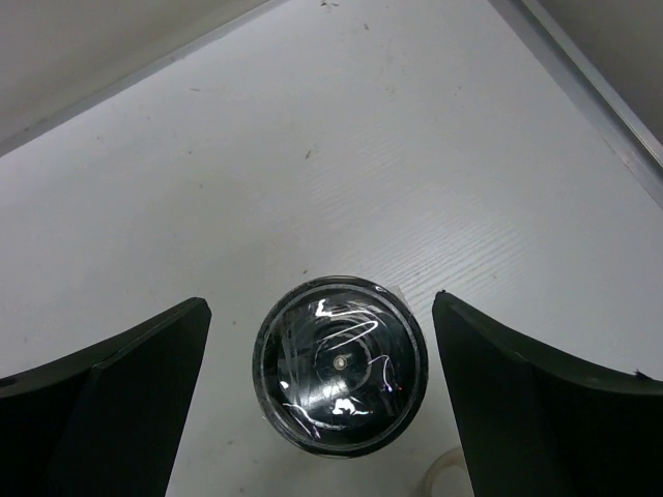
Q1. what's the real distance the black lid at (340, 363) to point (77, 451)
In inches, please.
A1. 3.3 inches.

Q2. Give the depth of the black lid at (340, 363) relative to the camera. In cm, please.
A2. 14.3 centimetres.

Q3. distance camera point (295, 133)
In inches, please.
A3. 12.5 inches.

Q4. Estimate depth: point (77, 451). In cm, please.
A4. 7.4 centimetres.

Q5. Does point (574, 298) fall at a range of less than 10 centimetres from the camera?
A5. No.

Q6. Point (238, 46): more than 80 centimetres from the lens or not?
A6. No.

